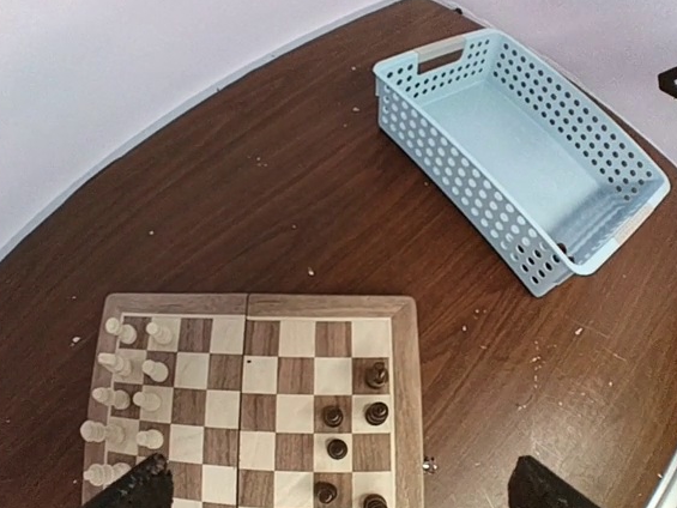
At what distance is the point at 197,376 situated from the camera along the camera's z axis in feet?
1.006

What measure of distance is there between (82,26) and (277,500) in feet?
1.622

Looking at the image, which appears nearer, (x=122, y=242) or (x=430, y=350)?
(x=430, y=350)

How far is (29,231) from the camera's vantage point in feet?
1.335

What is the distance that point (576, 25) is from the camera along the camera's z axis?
510 millimetres

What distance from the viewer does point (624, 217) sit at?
34.1 cm

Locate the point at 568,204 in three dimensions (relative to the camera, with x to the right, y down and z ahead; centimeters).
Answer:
(26.6, -6.0, 41.4)

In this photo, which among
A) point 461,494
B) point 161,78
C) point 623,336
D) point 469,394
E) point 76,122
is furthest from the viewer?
point 161,78

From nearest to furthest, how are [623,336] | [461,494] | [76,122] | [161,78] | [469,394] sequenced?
[461,494] < [469,394] < [623,336] < [76,122] < [161,78]

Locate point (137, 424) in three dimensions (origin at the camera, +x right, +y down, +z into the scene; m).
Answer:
(-0.168, 0.140, 0.286)

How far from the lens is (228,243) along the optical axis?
1.284ft

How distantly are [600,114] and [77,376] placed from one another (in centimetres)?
62.7

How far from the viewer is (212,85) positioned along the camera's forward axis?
50.8 cm

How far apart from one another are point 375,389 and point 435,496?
0.107 metres

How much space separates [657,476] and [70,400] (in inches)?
23.29

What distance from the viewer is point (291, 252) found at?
38.7cm

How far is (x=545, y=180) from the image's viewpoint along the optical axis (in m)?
0.429

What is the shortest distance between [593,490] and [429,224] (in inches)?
12.26

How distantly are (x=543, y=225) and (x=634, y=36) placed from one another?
1.256 ft

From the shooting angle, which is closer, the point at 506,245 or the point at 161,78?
the point at 506,245

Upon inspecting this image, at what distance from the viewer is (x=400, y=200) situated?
41.5 centimetres

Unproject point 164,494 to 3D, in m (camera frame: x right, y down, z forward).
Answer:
(-0.045, 0.062, 0.085)

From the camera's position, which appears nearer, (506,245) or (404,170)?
(506,245)
